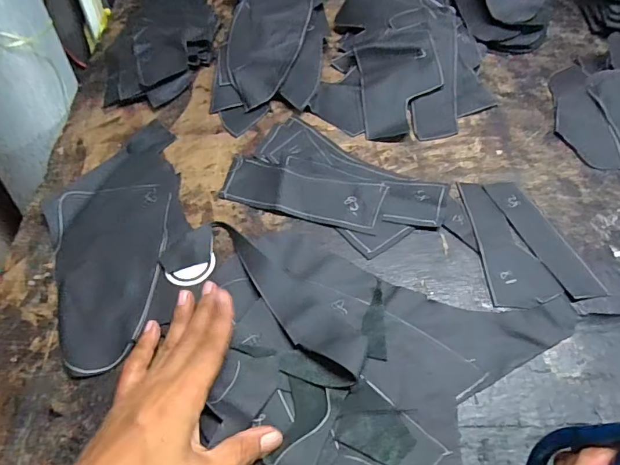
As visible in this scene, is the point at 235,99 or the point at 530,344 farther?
the point at 235,99

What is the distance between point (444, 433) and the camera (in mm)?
277

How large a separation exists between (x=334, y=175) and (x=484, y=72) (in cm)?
21.5

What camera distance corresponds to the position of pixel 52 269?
1.161ft

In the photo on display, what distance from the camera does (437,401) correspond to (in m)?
0.285

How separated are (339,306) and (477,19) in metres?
0.371

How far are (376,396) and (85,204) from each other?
0.967 ft

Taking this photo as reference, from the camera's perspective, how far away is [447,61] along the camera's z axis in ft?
1.420

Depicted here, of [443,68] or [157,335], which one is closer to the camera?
[157,335]

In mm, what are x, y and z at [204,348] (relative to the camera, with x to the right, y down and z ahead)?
(-68, 75, 279)

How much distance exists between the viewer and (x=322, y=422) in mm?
277

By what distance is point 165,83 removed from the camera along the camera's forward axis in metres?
0.457

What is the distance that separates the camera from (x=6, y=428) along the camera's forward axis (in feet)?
0.958

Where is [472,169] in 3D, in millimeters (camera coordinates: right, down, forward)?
(147, -57, 392)

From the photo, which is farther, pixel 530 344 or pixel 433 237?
pixel 433 237

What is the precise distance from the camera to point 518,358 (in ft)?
0.989

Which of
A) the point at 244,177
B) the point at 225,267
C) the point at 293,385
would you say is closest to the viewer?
the point at 293,385

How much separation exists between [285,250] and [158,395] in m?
0.146

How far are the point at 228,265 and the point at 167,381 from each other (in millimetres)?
112

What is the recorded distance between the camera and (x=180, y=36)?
464mm

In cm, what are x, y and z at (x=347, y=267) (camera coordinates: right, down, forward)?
(3.0, 2.8, 34.6)

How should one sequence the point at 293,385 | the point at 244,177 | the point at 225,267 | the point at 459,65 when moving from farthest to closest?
the point at 459,65 → the point at 244,177 → the point at 225,267 → the point at 293,385

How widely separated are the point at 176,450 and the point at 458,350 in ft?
0.638
